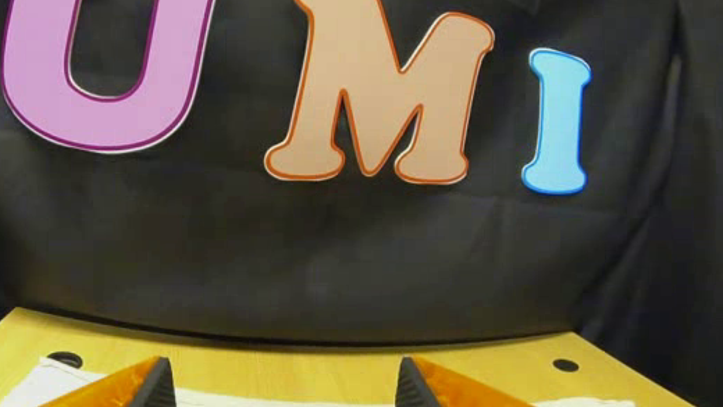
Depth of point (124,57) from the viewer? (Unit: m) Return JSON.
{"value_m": 0.410}

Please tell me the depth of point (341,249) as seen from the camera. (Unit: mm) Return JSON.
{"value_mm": 559}

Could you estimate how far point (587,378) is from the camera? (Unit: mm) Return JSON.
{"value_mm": 599}

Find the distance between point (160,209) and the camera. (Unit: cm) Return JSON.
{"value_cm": 48.9}

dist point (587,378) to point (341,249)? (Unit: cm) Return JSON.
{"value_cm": 47.2}

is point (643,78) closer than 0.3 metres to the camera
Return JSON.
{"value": false}

